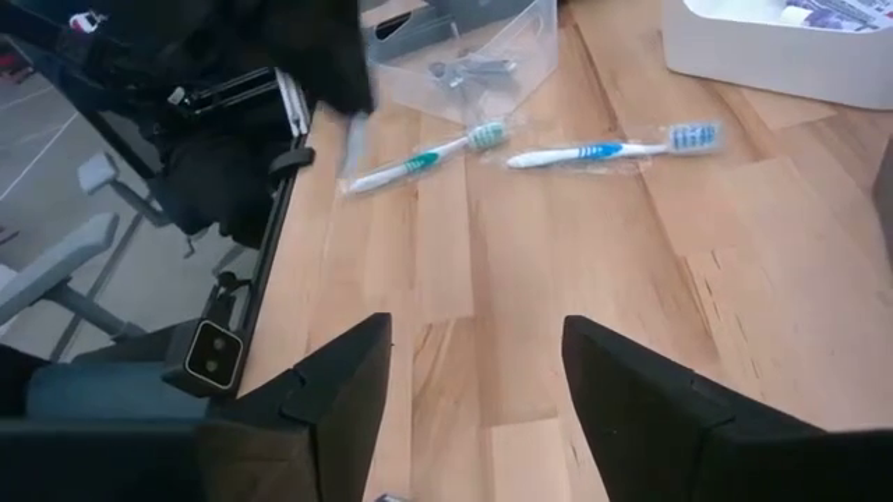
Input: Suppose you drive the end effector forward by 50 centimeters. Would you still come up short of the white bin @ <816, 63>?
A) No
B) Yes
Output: A
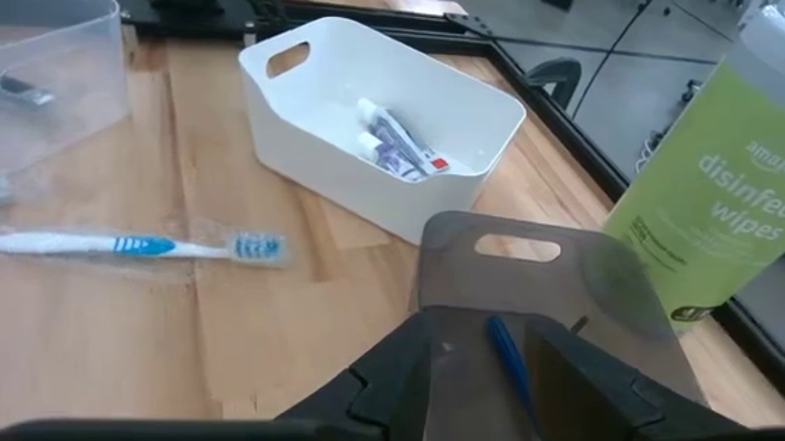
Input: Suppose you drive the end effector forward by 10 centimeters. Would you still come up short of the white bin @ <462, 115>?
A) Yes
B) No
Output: A
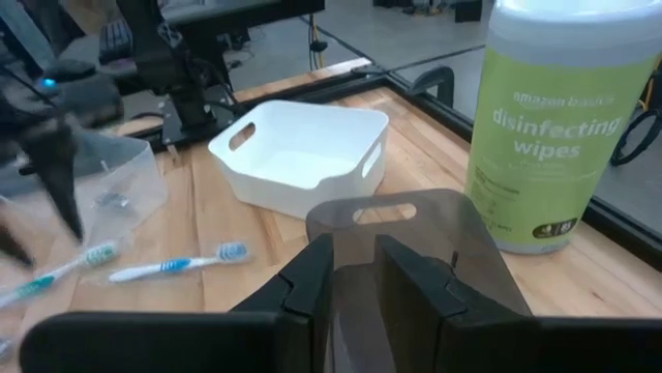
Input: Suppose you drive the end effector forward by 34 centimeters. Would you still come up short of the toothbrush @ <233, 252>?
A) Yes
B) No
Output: B
